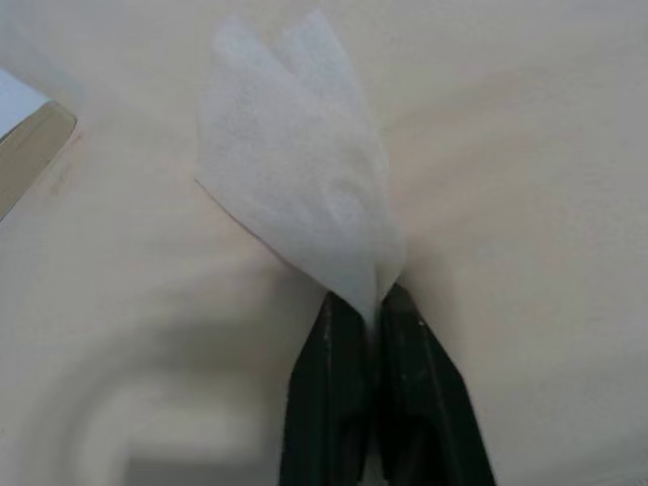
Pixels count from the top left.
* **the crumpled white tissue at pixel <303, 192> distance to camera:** 9.6 centimetres
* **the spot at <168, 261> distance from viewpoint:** 10.5 centimetres
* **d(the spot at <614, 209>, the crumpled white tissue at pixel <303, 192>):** 7.3 centimetres
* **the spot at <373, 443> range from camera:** 7.6 centimetres
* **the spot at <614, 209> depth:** 9.6 centimetres
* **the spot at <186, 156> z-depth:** 10.8 centimetres
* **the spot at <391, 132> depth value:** 10.2 centimetres
